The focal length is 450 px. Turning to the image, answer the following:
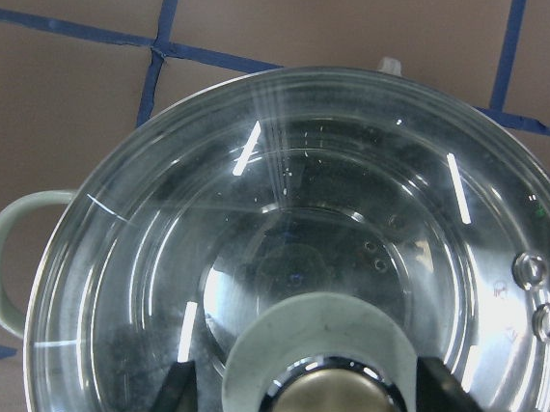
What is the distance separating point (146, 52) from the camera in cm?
32.1

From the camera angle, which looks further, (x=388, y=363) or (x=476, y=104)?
(x=476, y=104)

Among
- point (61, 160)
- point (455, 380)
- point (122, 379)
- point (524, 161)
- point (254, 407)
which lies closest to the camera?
point (455, 380)

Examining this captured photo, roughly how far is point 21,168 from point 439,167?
28.4 centimetres

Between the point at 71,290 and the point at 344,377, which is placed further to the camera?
the point at 71,290

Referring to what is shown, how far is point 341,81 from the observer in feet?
0.605

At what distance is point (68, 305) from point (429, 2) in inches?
11.94

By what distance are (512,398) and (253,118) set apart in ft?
0.566

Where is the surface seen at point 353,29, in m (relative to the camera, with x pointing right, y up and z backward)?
(0.056, 0.126, -0.322)

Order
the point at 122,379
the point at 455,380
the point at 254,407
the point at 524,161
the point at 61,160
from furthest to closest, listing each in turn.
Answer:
the point at 61,160 → the point at 122,379 → the point at 524,161 → the point at 254,407 → the point at 455,380

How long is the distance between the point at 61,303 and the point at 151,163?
6.9cm

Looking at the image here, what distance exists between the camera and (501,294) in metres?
0.204

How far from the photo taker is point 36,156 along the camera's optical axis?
0.322 metres

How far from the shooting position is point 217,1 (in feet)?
1.054

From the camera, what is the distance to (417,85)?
0.181 metres

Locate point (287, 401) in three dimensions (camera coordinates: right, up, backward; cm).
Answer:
(0.3, -5.6, -12.7)

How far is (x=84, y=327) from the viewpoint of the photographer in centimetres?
19.3

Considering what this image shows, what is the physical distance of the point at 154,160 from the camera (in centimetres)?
18.9

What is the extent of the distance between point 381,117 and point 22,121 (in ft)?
0.862

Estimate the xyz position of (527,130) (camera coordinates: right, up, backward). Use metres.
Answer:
(0.180, 0.054, -0.323)

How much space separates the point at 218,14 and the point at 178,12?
29 mm

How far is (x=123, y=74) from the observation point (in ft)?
1.053

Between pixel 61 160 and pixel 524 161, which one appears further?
pixel 61 160
